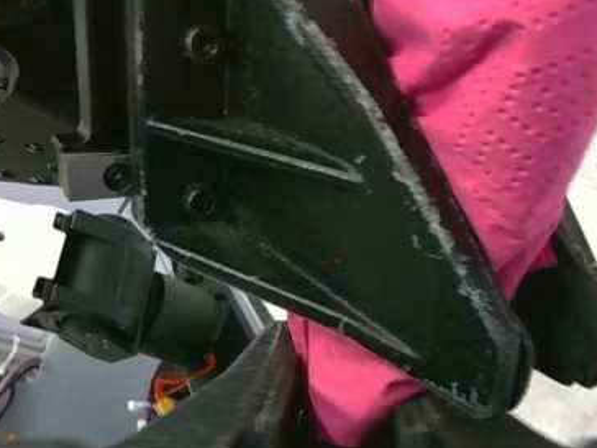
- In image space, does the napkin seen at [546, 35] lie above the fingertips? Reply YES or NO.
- YES.
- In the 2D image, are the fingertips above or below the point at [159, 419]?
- Above.
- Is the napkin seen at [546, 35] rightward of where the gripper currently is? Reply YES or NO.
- YES.
